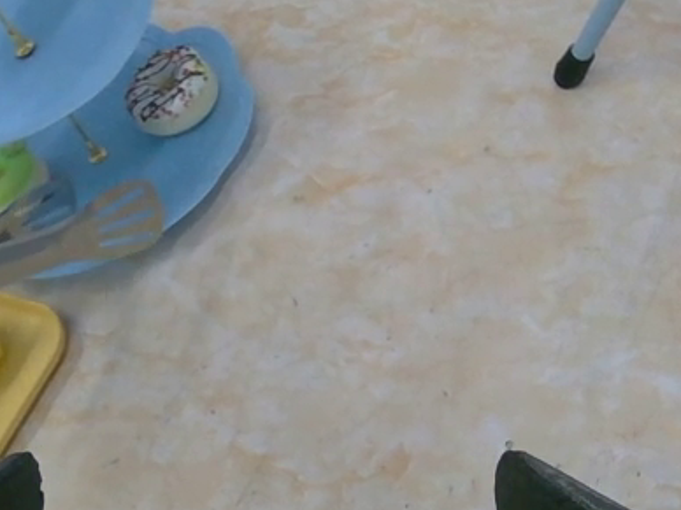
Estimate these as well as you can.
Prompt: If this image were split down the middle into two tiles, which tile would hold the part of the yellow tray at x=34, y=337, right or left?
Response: left

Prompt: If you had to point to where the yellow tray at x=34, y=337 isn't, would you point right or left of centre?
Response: right

